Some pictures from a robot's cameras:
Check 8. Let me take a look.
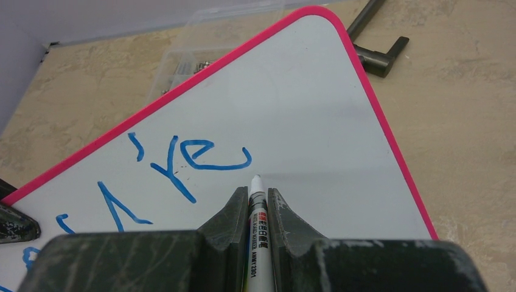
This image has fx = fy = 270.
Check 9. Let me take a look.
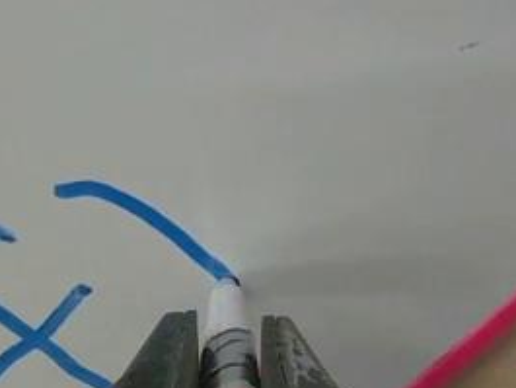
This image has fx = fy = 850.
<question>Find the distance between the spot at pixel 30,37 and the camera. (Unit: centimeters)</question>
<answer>15.2 cm</answer>
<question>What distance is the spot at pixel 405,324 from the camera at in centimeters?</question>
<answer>18.9 cm</answer>
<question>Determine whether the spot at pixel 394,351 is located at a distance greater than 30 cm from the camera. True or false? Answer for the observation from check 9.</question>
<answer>false</answer>
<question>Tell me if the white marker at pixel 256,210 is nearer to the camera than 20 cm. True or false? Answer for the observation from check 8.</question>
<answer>true</answer>
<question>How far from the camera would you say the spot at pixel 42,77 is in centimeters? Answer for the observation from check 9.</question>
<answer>15.5 cm</answer>
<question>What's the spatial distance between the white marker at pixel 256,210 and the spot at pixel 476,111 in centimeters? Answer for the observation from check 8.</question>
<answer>35.5 cm</answer>
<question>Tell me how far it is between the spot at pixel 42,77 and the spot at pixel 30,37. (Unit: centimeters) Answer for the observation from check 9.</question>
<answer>0.7 cm</answer>
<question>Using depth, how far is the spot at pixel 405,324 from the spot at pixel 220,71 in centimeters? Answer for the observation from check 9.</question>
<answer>7.2 cm</answer>
